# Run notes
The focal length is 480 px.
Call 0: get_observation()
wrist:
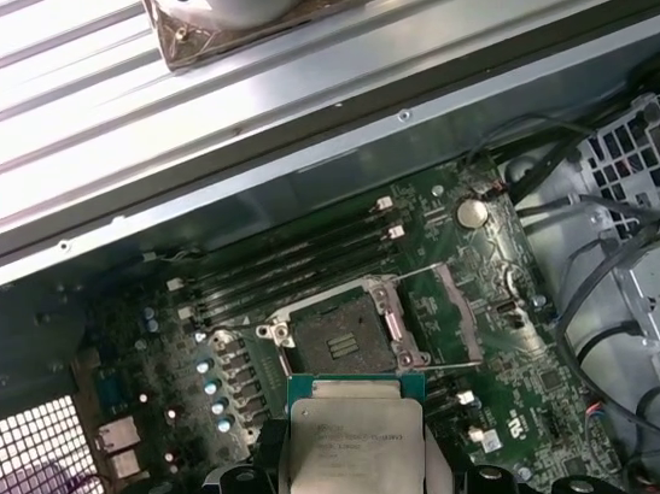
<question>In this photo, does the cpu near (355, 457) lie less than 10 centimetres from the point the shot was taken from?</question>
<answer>no</answer>
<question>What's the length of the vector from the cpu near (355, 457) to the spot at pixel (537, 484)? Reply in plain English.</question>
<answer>Around 22.4 centimetres.</answer>
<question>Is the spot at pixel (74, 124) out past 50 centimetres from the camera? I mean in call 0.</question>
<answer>no</answer>
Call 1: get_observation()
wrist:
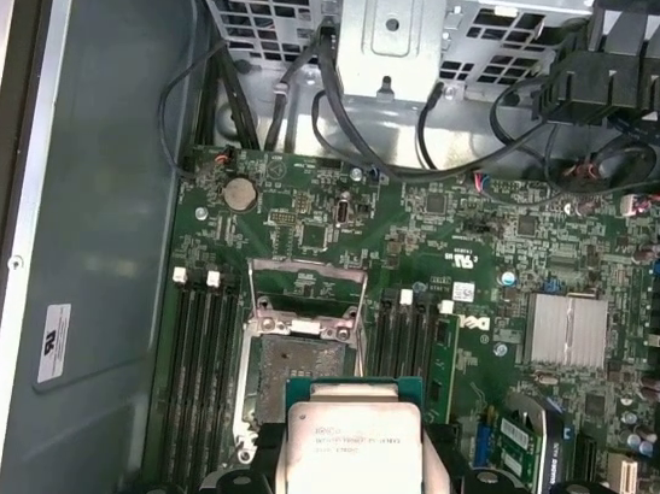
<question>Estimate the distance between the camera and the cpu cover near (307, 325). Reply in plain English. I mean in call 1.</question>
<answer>Close to 28.9 centimetres.</answer>
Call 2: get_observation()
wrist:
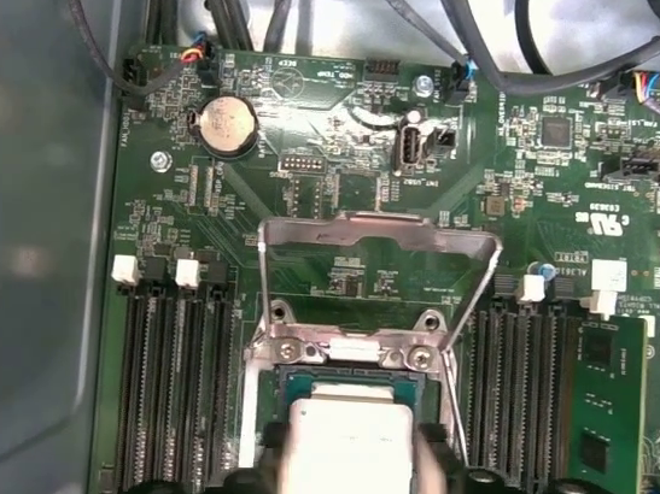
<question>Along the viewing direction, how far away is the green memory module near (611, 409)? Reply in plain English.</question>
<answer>Approximately 15.0 centimetres.</answer>
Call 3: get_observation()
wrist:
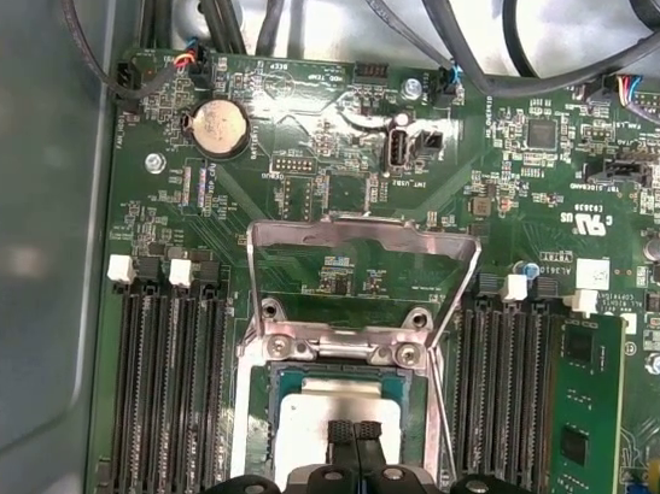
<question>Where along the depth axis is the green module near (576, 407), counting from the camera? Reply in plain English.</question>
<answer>It's 16.1 centimetres away.</answer>
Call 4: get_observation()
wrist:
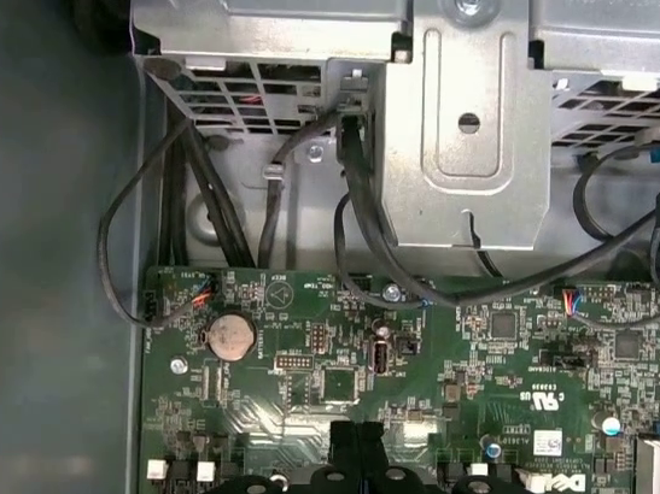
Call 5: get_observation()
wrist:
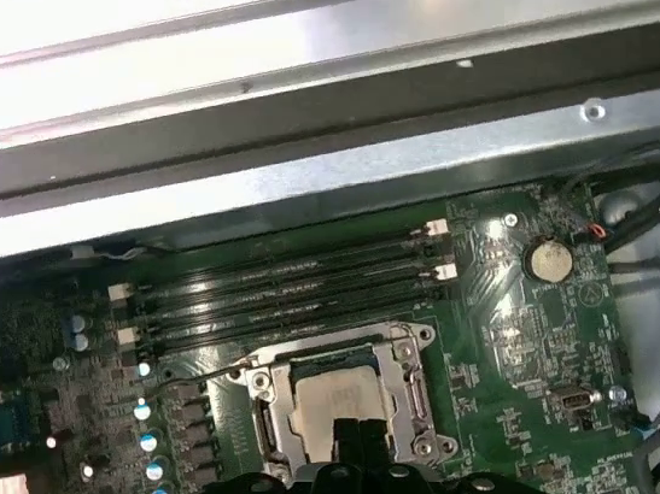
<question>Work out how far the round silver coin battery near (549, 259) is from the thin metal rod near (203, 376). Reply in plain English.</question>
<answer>About 17.5 centimetres, straight-line.</answer>
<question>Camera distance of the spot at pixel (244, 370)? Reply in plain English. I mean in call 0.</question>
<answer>It's 31.6 centimetres away.</answer>
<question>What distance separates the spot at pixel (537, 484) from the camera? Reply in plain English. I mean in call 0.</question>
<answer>31.1 centimetres.</answer>
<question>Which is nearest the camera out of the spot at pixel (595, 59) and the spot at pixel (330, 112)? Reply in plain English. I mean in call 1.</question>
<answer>The nearer one is the spot at pixel (595, 59).</answer>
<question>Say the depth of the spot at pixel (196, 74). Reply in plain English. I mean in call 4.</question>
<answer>15.3 centimetres from the camera.</answer>
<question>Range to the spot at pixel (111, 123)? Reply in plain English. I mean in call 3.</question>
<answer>I'd say 17.8 centimetres.</answer>
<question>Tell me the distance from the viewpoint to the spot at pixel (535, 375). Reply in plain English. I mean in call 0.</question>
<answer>I'd say 31.7 centimetres.</answer>
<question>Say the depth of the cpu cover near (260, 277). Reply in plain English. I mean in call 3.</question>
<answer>About 17.6 centimetres.</answer>
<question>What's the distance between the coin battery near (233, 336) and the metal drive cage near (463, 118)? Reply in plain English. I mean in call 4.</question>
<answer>They're about 13.1 centimetres apart.</answer>
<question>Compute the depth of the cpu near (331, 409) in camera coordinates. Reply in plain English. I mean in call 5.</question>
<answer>Its depth is about 22.2 centimetres.</answer>
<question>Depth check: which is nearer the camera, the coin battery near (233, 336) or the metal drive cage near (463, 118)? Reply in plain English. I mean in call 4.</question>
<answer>The metal drive cage is nearer.</answer>
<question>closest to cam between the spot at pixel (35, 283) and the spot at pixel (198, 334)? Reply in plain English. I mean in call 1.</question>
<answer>The spot at pixel (35, 283) is nearer the lens.</answer>
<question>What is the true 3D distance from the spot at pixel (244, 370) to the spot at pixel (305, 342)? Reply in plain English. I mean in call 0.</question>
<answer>approx 4.5 centimetres</answer>
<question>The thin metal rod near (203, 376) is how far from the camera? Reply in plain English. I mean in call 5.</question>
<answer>Close to 22.8 centimetres.</answer>
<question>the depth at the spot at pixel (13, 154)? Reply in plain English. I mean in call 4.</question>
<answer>Looks like 12.0 centimetres.</answer>
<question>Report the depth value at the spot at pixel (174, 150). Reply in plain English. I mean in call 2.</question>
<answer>Roughly 17.5 centimetres.</answer>
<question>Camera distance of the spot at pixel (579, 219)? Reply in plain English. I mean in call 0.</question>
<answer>It's about 34.0 centimetres away.</answer>
